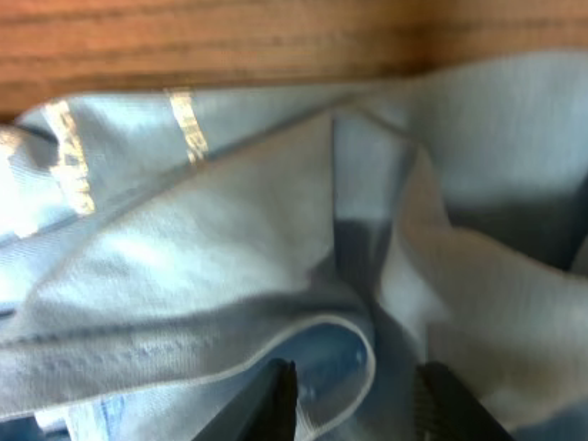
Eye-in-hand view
Q: Need depth of point [99, 107] from the camera.
A: 12.0 centimetres B: 3.8 centimetres C: 6.8 centimetres D: 2.2 centimetres
A: A: 12.0 centimetres
Q: Need to know the nearer one: point [574, 74] or point [114, 190].
A: point [114, 190] B: point [574, 74]
A: B: point [574, 74]
Q: Which has the lower depth value, point [74, 150] or point [584, 160]?
A: point [74, 150] B: point [584, 160]
A: B: point [584, 160]
Q: Guess how far point [174, 284] is from the lens.
A: 20.9 centimetres B: 38.9 centimetres C: 11.2 centimetres
A: C: 11.2 centimetres
